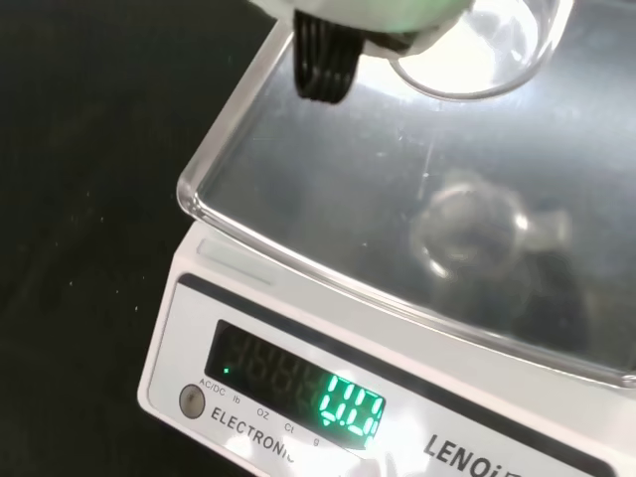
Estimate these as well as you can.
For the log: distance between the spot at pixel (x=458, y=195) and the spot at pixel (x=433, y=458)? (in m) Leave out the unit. 0.095
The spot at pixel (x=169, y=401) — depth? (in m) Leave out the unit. 0.264
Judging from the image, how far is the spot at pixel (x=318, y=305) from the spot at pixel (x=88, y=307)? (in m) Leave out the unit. 0.152
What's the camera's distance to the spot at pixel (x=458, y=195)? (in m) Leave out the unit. 0.224
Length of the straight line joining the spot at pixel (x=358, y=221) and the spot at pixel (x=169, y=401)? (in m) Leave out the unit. 0.117
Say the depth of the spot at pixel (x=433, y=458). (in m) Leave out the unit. 0.215
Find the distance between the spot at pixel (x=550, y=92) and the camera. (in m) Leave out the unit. 0.232
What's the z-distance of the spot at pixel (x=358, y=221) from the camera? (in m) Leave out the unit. 0.228
